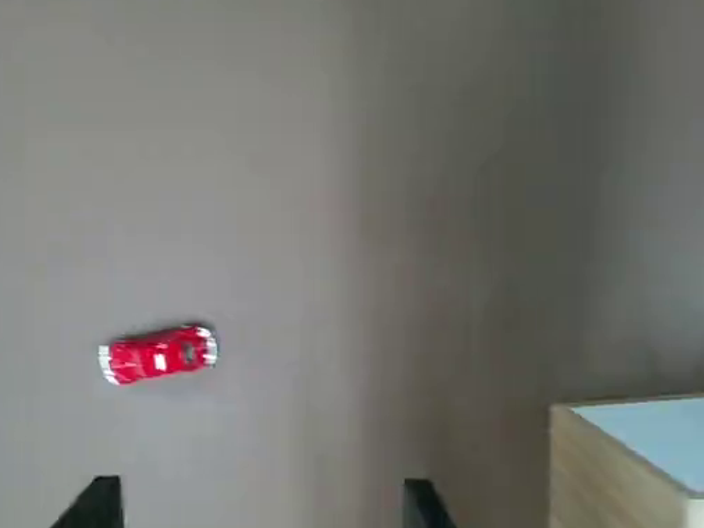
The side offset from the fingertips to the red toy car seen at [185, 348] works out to 10.9 cm left.
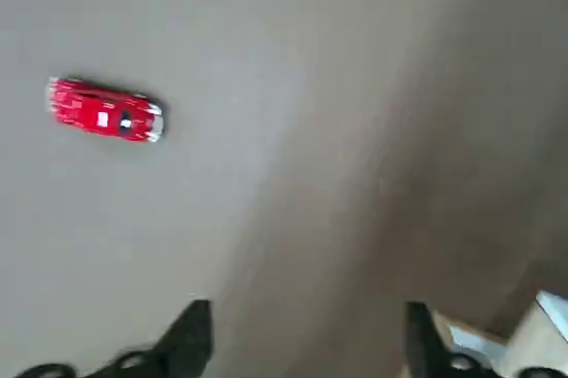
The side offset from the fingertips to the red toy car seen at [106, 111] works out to 21.0 cm left.
